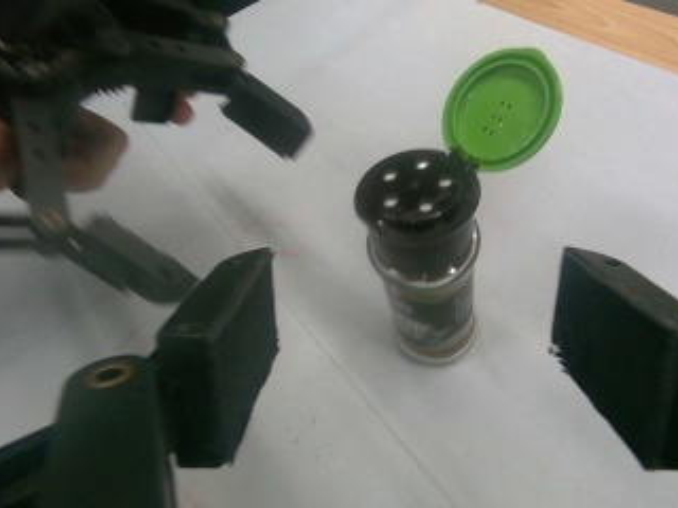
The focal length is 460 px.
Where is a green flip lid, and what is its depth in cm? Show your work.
Location: (505, 100)
Edges: (455, 82), (552, 131)
Span in the image = sqrt((552 - 455)^2 + (131 - 82)^2) = 109 px
True span ≈ 3.7 cm
Depth = focal length * true span / span in the image = 460 * 3.7 / 109 = 15.6 cm
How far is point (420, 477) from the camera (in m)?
0.197
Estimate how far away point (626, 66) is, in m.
0.323
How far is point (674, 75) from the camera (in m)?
0.310
